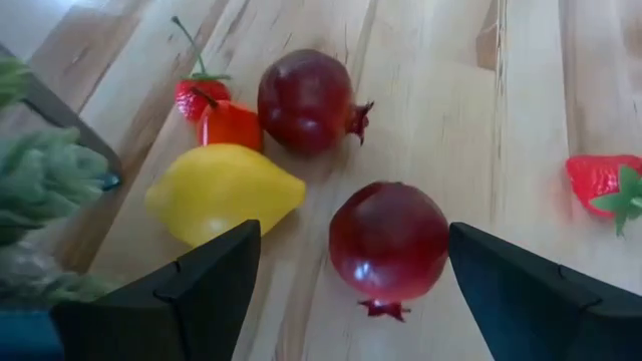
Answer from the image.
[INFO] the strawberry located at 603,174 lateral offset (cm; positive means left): -13
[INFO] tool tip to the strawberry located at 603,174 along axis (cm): 6
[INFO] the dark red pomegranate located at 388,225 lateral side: right
